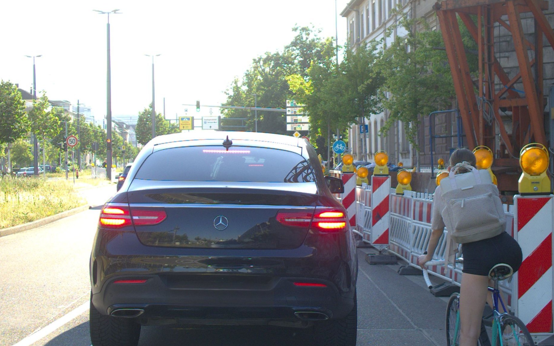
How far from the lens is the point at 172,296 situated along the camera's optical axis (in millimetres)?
7017

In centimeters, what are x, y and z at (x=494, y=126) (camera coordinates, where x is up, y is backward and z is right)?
(72, -1594, 336)

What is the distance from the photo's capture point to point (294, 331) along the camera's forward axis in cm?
791

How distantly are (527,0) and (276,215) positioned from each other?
8.81m

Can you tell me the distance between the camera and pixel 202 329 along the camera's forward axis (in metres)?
7.34

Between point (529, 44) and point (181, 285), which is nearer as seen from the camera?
point (181, 285)

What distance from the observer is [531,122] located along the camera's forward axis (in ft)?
51.9

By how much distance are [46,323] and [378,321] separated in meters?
3.11

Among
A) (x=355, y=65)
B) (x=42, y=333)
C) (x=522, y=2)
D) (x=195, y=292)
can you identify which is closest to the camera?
(x=195, y=292)

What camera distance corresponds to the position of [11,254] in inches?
626

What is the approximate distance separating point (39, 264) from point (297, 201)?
8.37 metres

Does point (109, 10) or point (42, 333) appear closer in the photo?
point (42, 333)

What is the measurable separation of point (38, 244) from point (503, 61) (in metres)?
8.47

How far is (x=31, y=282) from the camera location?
12463 millimetres

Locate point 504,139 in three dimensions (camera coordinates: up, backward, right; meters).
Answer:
(0.50, -15.57, 3.44)

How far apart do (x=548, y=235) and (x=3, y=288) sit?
677cm

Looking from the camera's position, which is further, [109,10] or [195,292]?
[109,10]

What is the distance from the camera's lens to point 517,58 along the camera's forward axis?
1754 cm

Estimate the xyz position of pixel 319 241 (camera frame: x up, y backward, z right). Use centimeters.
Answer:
(-47, -707, 29)

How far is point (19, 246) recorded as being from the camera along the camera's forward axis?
1755cm

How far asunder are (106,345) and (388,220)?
27.0 feet

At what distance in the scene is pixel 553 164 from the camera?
15.2 m

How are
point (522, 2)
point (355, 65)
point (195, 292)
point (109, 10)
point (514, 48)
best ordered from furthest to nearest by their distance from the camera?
1. point (109, 10)
2. point (355, 65)
3. point (514, 48)
4. point (522, 2)
5. point (195, 292)
